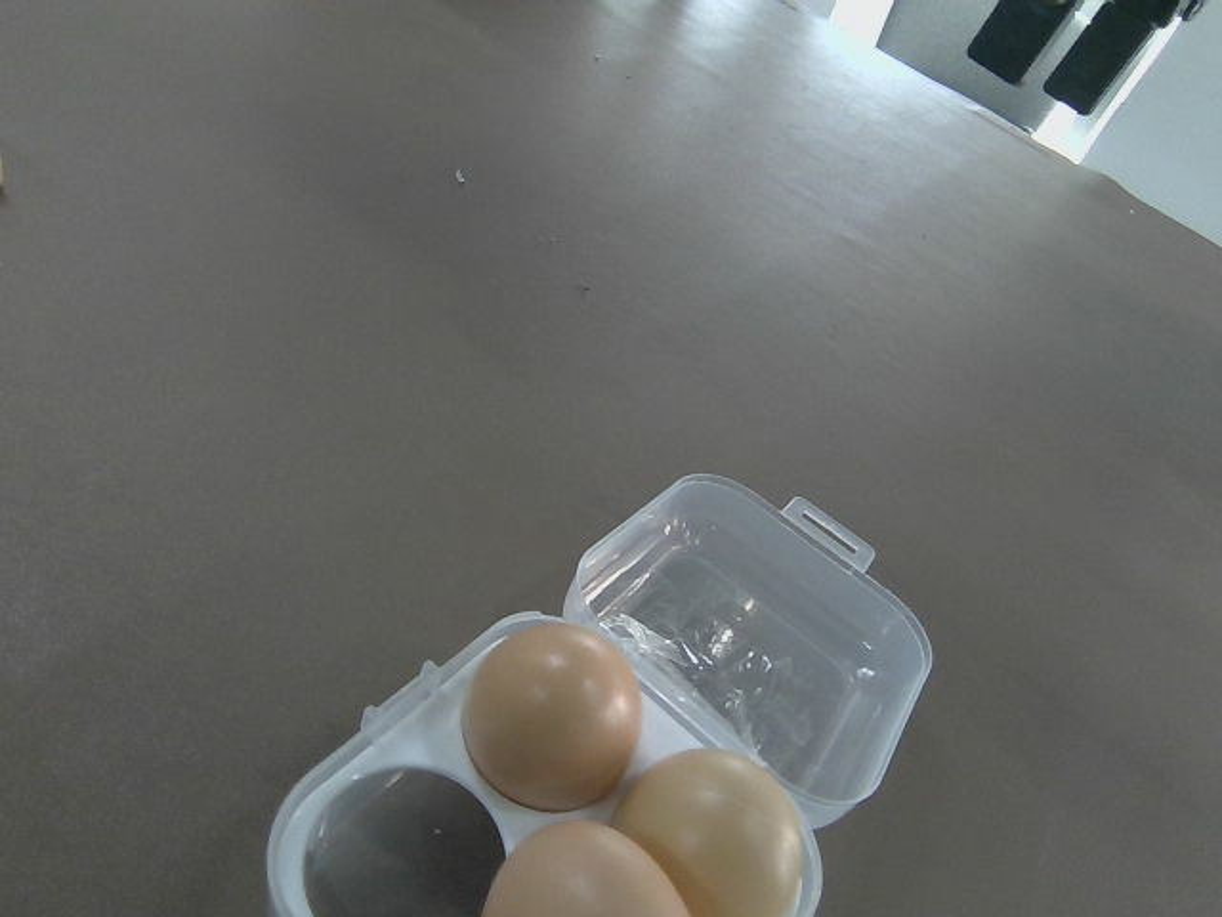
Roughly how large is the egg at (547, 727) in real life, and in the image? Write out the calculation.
Actual size ≈ 4.0 cm
Edges: (516, 799), (590, 631)
Size in pixels = √((590 − 516)² + (799 − 631)²) = 184 px
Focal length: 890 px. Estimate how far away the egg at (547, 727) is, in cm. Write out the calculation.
Depth = focal length × actual size ÷ size in pixels = 890 × 4.0 ÷ 184 = 19.3 cm
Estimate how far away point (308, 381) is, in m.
0.323
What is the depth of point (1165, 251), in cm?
83.7
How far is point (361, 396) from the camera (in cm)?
32.6
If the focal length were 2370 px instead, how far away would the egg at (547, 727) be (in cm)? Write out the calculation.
Depth = focal length × actual size ÷ size in pixels = 2370 × 4.0 ÷ 184 = 51.5 cm
